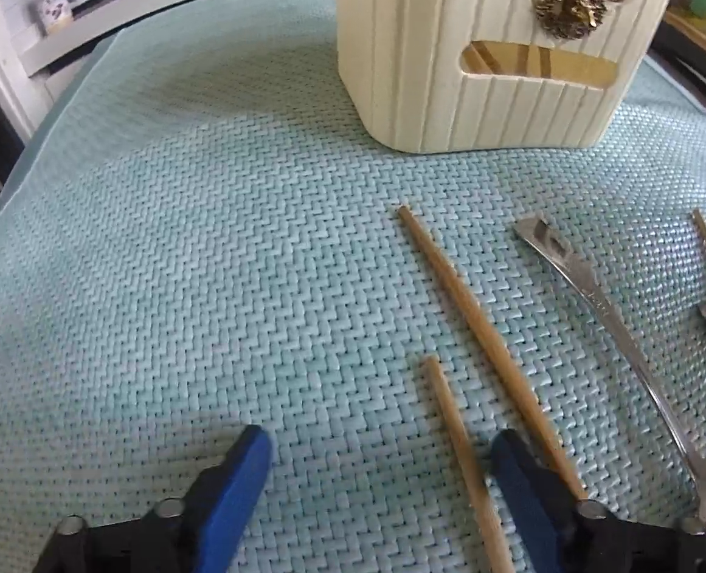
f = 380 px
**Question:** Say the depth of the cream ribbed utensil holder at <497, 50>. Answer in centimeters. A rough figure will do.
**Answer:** 13 centimeters

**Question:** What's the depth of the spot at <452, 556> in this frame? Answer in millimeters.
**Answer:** 93 millimeters

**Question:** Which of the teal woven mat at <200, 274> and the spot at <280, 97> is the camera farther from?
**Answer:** the spot at <280, 97>

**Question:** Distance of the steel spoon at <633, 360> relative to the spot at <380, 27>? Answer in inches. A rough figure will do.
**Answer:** 7 inches

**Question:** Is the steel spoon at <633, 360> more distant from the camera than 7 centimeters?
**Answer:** yes

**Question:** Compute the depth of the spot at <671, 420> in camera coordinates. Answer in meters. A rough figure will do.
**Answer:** 0.10 meters

